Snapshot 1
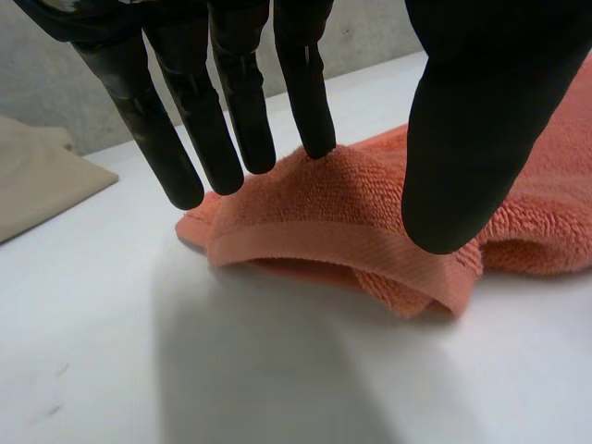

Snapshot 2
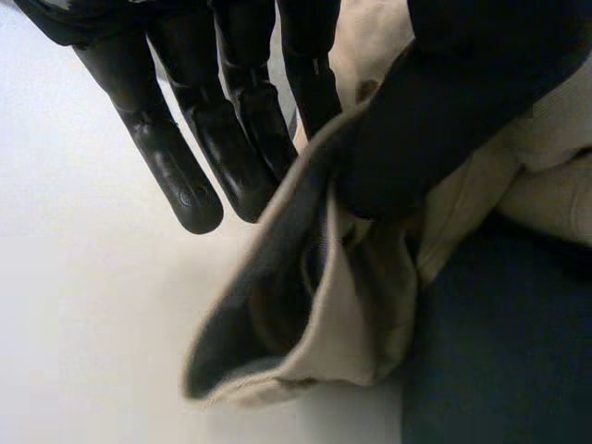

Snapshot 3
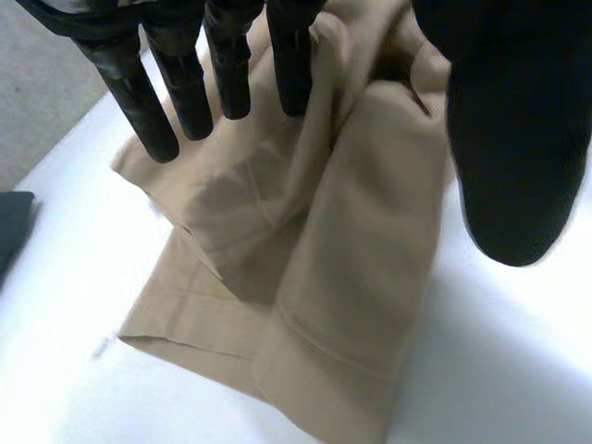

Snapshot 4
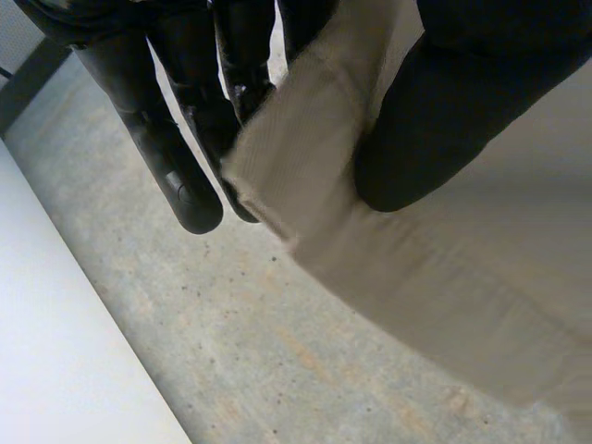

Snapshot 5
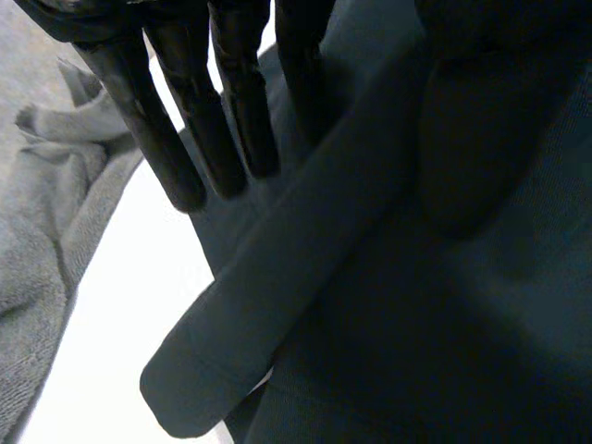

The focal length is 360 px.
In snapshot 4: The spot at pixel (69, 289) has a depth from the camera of 68.2cm.
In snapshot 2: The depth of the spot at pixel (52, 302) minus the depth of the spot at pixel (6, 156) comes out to -5.5cm.
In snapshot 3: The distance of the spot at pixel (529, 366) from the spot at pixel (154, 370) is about 21.9cm.
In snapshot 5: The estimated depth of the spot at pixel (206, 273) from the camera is 23.5cm.
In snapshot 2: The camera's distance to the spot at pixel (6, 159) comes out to 33.0cm.
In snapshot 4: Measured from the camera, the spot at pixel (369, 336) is 50.9cm away.
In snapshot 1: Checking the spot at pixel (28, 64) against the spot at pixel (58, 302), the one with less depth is the spot at pixel (58, 302).
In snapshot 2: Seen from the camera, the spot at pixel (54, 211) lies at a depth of 31.0cm.
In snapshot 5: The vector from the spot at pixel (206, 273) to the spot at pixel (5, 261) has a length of 15.4cm.
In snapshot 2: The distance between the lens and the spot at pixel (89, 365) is 25.8cm.
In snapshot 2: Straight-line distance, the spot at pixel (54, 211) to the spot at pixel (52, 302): 8.1cm.
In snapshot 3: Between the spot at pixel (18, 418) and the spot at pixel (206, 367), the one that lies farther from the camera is the spot at pixel (18, 418).
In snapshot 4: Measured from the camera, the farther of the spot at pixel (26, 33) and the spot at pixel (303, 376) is the spot at pixel (26, 33).
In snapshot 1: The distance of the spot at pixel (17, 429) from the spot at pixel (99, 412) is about 3.5cm.
